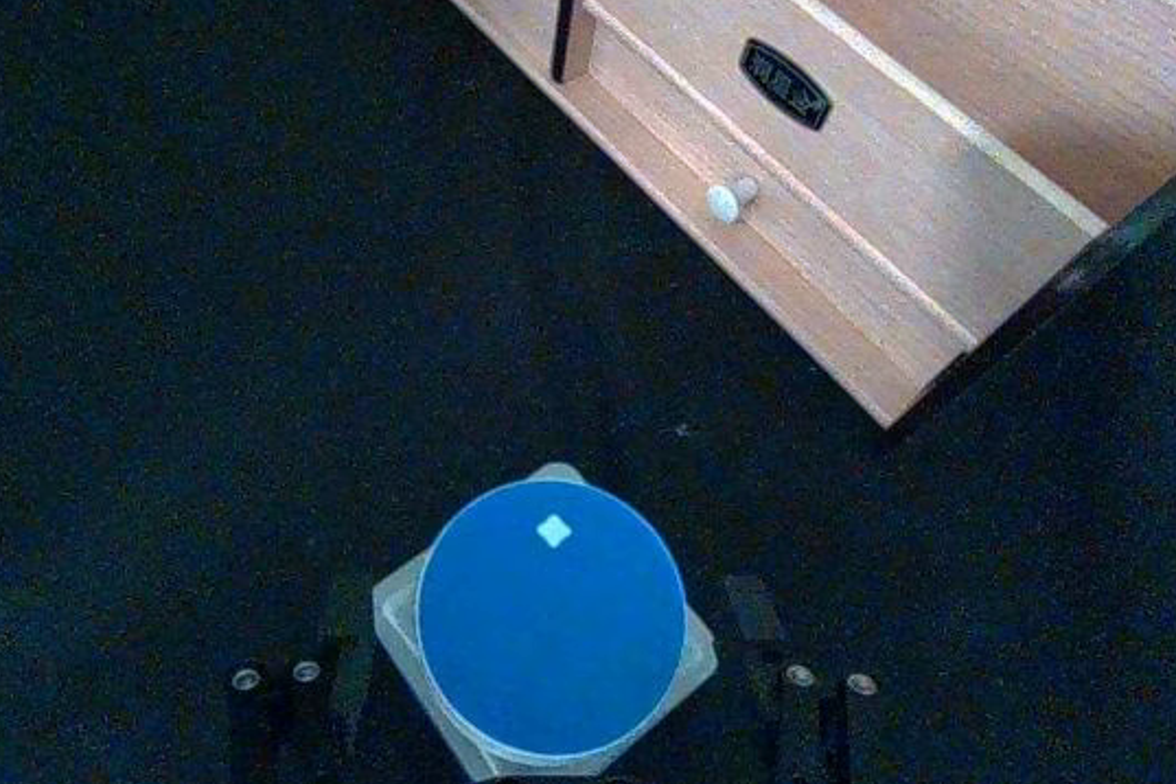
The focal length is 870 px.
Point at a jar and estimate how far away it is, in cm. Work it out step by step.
Location: (550, 618)
Edge pixels: (462, 508), (628, 750)
Apparent span = sqrt((628 - 462)^2 + (750 - 508)^2) = 293 px
True span: about 5.6 cm
Distance from the camera = focal length * true span / apparent span = 870 * 5.6 / 293 = 16.6 cm
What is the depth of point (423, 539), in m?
0.23
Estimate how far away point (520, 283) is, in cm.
27.4
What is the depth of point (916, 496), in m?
0.24
